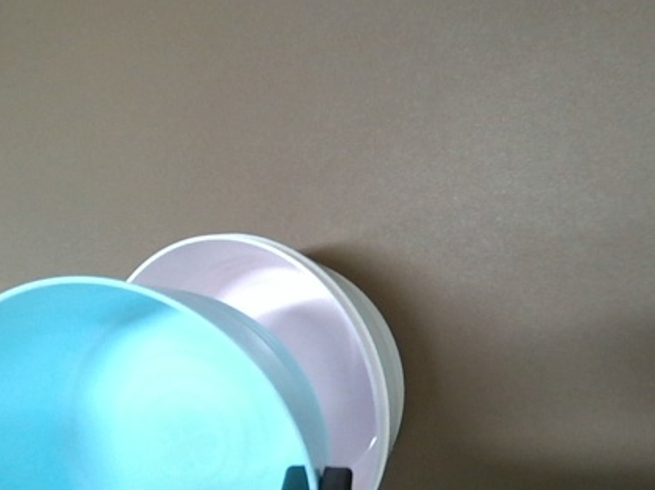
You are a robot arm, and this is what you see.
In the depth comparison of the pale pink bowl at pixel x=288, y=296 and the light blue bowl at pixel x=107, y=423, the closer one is the light blue bowl.
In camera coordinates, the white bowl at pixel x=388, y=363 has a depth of 8.8 inches.
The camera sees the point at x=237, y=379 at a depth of 7.5 inches.
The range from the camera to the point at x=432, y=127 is 9.2 inches.
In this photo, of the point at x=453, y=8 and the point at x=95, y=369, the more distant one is the point at x=453, y=8.
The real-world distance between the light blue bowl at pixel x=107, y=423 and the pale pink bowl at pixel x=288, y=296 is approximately 3.4 inches.
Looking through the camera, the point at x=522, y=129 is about 8.6 inches away.
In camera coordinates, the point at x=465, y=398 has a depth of 8.9 inches.
